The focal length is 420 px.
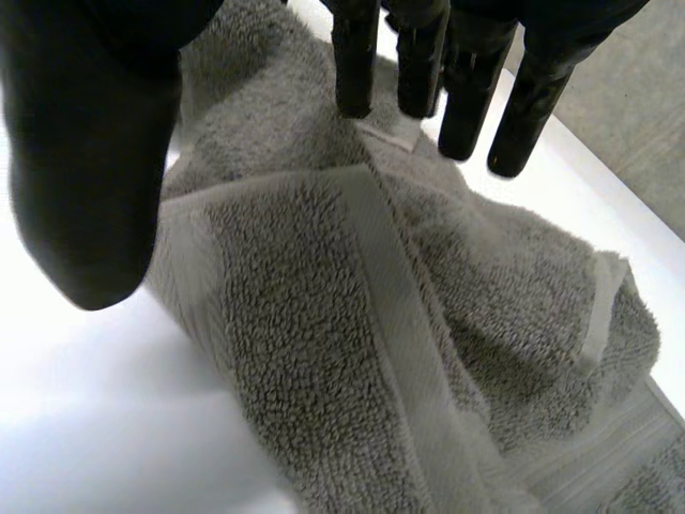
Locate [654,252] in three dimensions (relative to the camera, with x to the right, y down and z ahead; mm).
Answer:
(405, -2, 536)

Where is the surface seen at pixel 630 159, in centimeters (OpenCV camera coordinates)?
(45.1, -14.6, 64.4)

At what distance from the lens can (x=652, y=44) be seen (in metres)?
0.615

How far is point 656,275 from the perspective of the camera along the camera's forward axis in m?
0.497

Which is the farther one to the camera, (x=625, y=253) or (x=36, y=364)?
(x=625, y=253)

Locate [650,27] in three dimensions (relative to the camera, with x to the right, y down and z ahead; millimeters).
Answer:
(459, -333, 616)

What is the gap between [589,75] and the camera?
2.242 ft

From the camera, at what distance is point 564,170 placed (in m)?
0.580

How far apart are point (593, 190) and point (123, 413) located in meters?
0.614

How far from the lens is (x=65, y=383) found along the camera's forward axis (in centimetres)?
21.1

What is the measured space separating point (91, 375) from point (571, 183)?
1.906 ft

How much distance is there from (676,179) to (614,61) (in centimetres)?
20.8

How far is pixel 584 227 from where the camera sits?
50.4cm

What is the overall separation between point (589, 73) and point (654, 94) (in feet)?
0.349

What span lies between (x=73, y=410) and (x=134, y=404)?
0.027 meters

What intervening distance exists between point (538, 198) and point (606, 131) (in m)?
0.278

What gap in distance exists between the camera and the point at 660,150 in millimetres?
614

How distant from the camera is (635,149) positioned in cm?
63.8

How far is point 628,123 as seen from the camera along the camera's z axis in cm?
64.4
